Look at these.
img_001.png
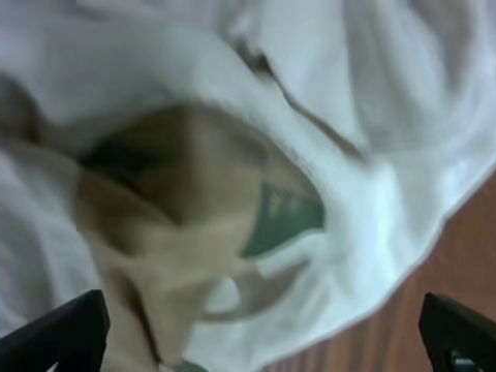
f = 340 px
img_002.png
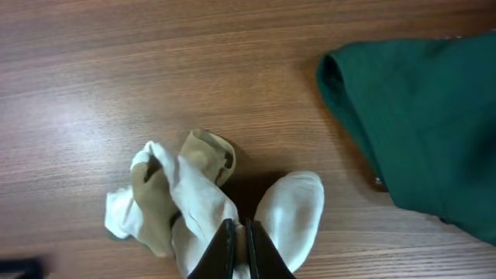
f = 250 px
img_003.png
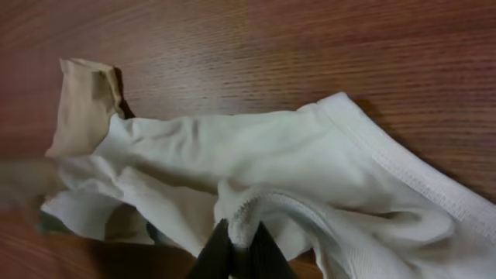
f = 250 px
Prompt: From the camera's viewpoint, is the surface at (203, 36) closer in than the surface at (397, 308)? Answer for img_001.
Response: Yes.

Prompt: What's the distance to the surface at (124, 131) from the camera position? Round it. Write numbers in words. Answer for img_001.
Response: Ten centimetres.

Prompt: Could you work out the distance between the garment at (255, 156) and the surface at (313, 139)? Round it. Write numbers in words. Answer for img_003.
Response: Four centimetres.

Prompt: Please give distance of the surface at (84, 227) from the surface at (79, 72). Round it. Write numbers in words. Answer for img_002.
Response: Nineteen centimetres.

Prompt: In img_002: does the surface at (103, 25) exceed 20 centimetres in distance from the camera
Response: Yes.

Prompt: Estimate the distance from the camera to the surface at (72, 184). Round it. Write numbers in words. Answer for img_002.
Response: Thirty centimetres.

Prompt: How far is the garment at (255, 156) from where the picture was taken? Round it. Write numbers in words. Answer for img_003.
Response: Sixteen centimetres.

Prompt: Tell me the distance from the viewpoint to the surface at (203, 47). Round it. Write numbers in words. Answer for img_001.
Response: Ten centimetres.

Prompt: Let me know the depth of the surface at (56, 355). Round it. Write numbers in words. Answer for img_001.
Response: Seven centimetres.

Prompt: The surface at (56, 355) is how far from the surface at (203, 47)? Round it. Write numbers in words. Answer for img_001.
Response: Eight centimetres.

